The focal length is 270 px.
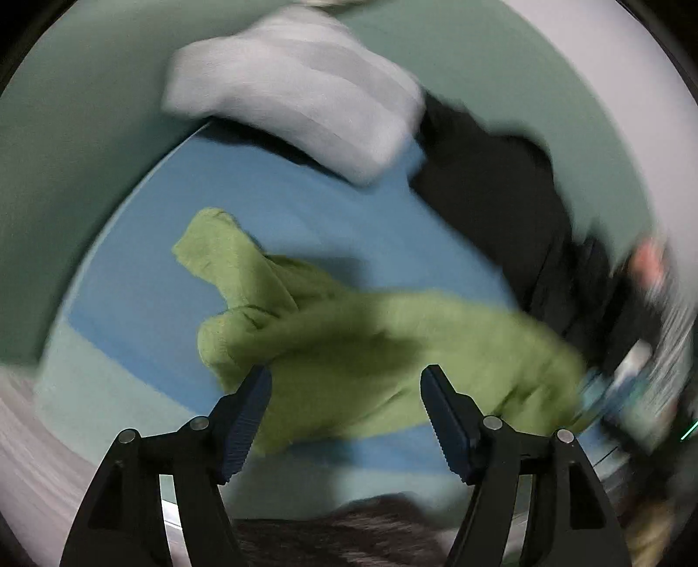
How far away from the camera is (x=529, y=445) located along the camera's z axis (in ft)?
0.199

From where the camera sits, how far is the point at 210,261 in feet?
0.662

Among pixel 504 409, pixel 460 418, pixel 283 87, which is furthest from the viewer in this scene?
pixel 504 409

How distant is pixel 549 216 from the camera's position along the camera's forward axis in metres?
0.329

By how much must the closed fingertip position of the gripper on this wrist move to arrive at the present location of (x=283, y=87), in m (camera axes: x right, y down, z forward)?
(-0.053, -0.210, 0.042)

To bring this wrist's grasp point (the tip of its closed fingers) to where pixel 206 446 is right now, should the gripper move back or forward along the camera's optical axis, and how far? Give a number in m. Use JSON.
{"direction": "back", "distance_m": 0.069}

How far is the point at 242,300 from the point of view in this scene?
0.198 m

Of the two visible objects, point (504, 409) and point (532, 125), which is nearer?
point (504, 409)

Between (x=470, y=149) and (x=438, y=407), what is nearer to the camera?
(x=438, y=407)

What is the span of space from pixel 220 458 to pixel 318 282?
0.597 feet

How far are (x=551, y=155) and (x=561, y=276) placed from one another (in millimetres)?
329

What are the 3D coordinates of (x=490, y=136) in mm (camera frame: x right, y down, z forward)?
(211, -234, 302)

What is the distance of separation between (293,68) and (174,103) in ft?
0.353

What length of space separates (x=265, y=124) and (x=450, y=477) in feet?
1.365

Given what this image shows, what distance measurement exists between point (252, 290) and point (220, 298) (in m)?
0.030

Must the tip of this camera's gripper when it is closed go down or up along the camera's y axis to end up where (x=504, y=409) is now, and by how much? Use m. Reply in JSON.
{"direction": "down", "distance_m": 0.107}

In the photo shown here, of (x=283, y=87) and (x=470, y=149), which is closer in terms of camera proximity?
(x=283, y=87)

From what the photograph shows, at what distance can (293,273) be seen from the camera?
22.6 centimetres

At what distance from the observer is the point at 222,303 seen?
20.0 centimetres

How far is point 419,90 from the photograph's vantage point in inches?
10.19

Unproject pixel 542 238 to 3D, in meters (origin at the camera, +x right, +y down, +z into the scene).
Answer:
(0.304, -0.090, 0.331)

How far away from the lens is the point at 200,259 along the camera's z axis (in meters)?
0.201

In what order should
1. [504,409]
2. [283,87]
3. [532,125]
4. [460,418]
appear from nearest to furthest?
[460,418], [283,87], [504,409], [532,125]

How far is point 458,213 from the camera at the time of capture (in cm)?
32.6

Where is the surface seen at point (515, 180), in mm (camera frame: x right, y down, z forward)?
(251, -171, 316)

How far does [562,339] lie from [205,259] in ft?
1.543

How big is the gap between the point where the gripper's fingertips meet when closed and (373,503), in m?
0.188
